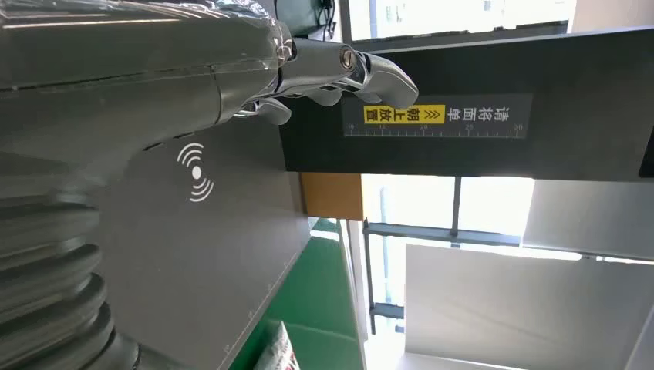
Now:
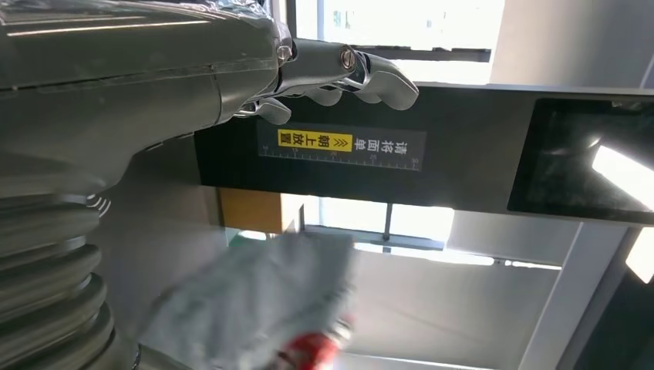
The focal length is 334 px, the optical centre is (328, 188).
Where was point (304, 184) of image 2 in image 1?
[391, 163]
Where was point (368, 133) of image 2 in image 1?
[462, 101]
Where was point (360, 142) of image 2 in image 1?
[454, 111]
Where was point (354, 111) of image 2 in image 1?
[445, 79]
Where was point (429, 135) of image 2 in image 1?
[537, 96]
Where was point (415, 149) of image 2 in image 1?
[518, 113]
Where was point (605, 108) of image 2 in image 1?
out of view
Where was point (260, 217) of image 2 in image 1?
[341, 203]
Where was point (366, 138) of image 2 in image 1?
[461, 107]
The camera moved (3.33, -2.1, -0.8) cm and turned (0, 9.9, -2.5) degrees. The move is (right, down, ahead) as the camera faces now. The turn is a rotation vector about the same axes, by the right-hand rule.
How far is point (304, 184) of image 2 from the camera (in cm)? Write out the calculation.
Match in image 1: (391, 163)
Lens distortion: small
Corrected for the turn = (391, 163) rotated by (0, -9.9, 2.5) degrees = (334, 165)
Shift in x = 334 - 304 = 30 px
Pixels from centre = 334 - 328 = 6 px
Depth = (focal length * move right - pixels from centre * move ahead) / shift = (334 * 3.33 - 6 * (-0.8)) / 30 = (1112.22 - (-4.8)) / 30 = 1117.02 / 30 = 37.2 cm
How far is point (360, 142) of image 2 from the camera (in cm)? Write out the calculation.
Match in image 1: (454, 111)
Lens distortion: small
Corrected for the turn = (454, 111) rotated by (0, -9.9, 2.5) degrees = (395, 119)
Shift in x = 395 - 360 = 35 px
Pixels from centre = 395 - 328 = 67 px
Depth = (focal length * move right - pixels from centre * move ahead) / shift = (334 * 3.33 - 67 * (-0.8)) / 35 = (1112.22 - (-53.6)) / 35 = 1165.82 / 35 = 33.3 cm
